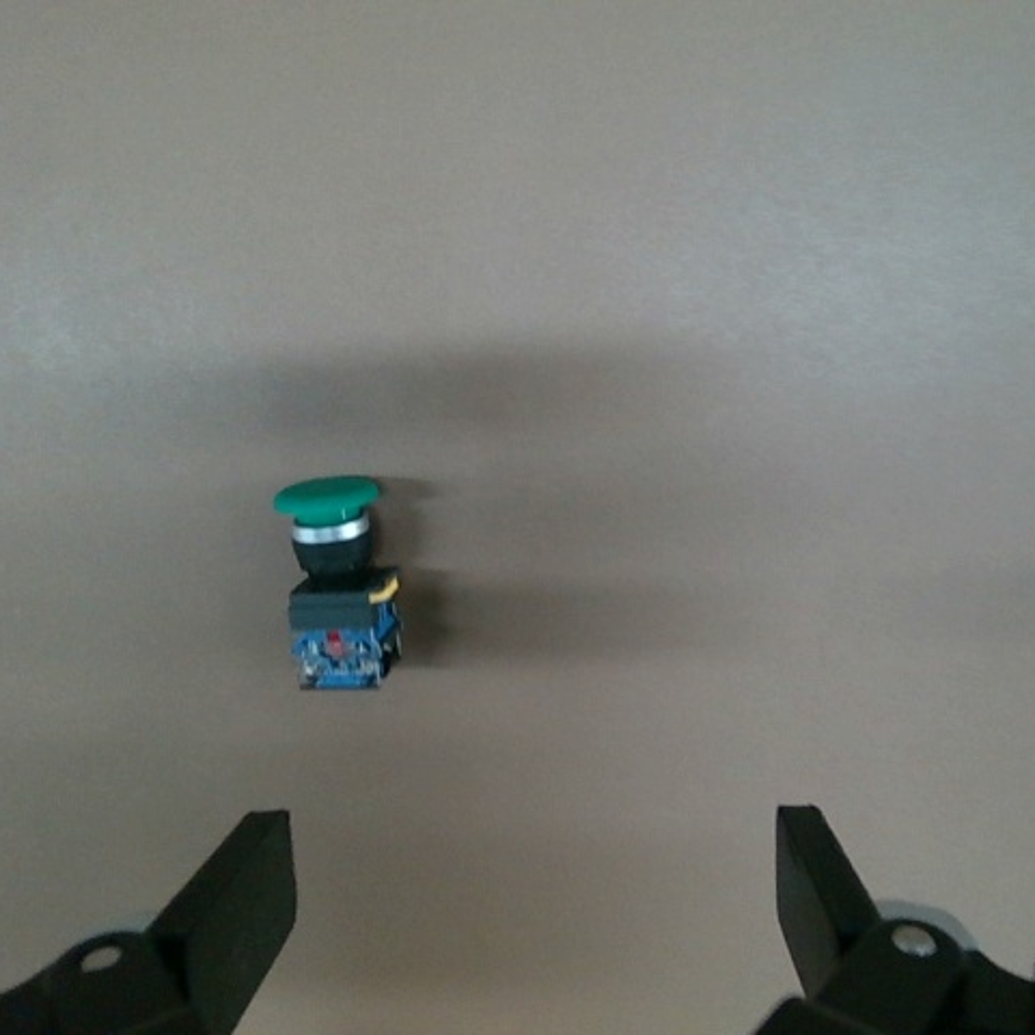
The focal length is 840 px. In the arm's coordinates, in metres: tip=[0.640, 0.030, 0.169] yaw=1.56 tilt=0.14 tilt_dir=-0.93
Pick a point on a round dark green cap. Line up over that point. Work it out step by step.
Round dark green cap: pixel (322, 501)
Going straight down, the gripper lands at: (607, 584)
Offset right in the picture ≈ -0.101 m
Offset up in the picture ≈ 0.038 m
Picture right, in the arm's axes = (cos(yaw), sin(yaw)) = (cos(1.56), sin(1.56)) = (0.011, 1.000)
Picture up, in the arm's axes = (-sin(yaw), cos(yaw)) = (-1.000, 0.011)
Move = offset right * picture right + offset up * picture up = -0.101 * (0.011, 1.000) + 0.038 * (-1.000, 0.011) = (-0.039, -0.101) m
New position = tip + move = (0.640, 0.030) + (-0.039, -0.101) = (0.601, -0.071) m
Distance to move = sqrt((-0.039)^2 + (-0.101)^2) = 0.108 m
Lined up before moving (within 0.02 m)? 0.108 >= 0.02, so no
